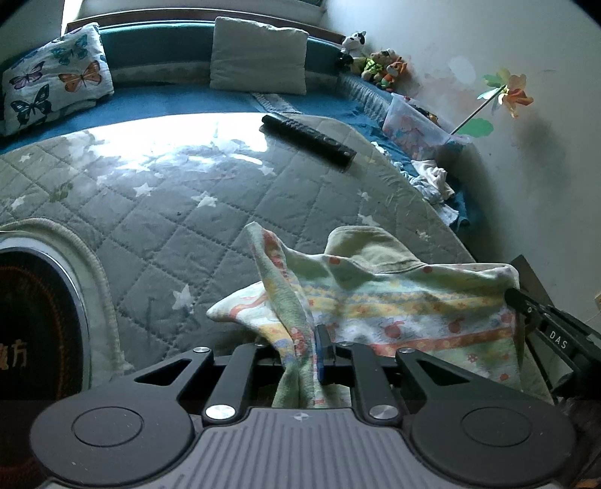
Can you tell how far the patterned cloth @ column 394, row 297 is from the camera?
The camera is 241 mm from the patterned cloth @ column 394, row 297.

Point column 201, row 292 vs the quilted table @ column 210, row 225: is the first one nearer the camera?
yes

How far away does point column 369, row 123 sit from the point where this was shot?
Close to 1423 mm.

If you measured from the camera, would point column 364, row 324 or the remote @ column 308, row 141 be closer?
Pretty sure it's point column 364, row 324.

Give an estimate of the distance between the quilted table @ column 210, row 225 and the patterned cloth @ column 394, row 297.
My estimate is 187 mm.

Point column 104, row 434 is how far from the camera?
That's 42 mm.

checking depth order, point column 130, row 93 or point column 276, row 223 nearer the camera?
Point column 276, row 223 is closer to the camera.

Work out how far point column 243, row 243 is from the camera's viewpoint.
Estimated at 262 mm.

